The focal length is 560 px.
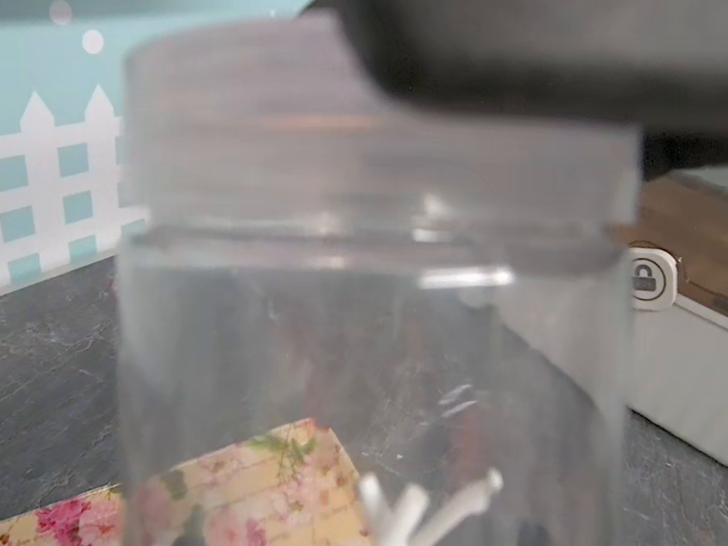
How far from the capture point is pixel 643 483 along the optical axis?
0.48 m

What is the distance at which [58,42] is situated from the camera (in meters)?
0.49

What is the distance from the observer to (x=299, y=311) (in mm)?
53

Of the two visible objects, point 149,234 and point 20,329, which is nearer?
point 149,234

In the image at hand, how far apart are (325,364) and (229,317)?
10mm

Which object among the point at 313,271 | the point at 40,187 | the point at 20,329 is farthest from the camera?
the point at 40,187

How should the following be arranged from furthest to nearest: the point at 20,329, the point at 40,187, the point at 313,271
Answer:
the point at 40,187, the point at 20,329, the point at 313,271

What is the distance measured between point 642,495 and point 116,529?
404mm

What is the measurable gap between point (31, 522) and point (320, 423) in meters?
0.37

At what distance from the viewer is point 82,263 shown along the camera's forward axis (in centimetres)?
60.8

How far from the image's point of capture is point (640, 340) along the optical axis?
1.682 ft

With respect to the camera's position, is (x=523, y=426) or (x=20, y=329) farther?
(x=20, y=329)

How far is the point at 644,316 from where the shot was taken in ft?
1.64

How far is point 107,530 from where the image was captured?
1.152 ft

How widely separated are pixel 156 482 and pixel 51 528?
0.35m

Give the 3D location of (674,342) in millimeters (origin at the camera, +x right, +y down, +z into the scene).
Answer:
(270, 56, 493)

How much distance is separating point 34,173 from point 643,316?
1.905ft

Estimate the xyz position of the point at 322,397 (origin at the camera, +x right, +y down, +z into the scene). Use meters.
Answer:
(-0.004, 0.011, 0.054)

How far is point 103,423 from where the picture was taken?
16.47 inches

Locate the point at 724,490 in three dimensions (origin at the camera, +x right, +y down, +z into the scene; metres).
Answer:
(0.311, 0.175, 0.495)

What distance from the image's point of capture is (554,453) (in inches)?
2.36

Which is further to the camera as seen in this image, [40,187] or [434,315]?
[40,187]

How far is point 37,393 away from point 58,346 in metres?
0.05
